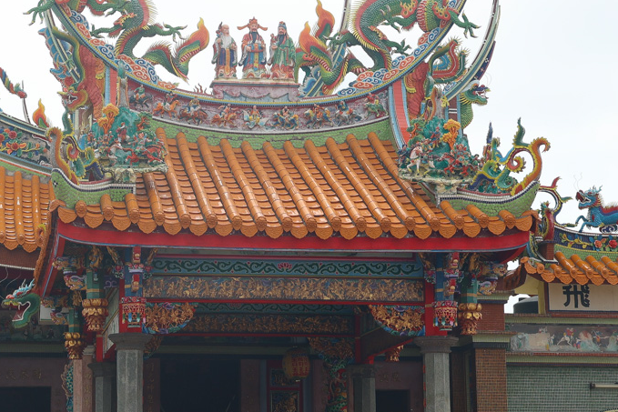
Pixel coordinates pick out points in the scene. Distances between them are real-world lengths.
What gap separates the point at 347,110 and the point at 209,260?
10.1 feet

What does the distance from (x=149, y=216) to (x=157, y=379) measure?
5.86 meters

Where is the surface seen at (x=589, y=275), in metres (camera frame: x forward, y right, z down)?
(17.47, 4.00, 1.00)

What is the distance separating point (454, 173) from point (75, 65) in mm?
4301

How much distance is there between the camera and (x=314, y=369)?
15911 mm

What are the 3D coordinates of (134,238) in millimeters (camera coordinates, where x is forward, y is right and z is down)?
(10907, -1617, 302)

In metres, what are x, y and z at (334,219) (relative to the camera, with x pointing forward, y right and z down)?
(11.48, 0.24, 0.13)

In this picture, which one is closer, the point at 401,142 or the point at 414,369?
the point at 401,142

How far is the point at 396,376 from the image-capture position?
707 inches

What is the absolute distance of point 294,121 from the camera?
13.9 m

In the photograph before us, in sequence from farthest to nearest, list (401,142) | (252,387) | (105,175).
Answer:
1. (252,387)
2. (401,142)
3. (105,175)

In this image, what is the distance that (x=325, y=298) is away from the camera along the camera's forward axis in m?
12.0

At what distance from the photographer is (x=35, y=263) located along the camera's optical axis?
14.8 meters

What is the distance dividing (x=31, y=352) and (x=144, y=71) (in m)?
5.27

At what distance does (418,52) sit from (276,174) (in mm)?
2330

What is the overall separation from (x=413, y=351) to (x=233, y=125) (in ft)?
18.7

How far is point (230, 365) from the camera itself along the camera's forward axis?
53.9ft

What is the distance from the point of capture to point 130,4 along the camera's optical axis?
510 inches

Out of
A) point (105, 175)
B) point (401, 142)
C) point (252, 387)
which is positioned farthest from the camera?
point (252, 387)

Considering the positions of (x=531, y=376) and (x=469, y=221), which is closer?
(x=469, y=221)

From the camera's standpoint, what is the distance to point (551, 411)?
1735 cm

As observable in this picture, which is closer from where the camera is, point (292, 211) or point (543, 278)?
point (292, 211)

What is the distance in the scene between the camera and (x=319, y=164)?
43.5 feet
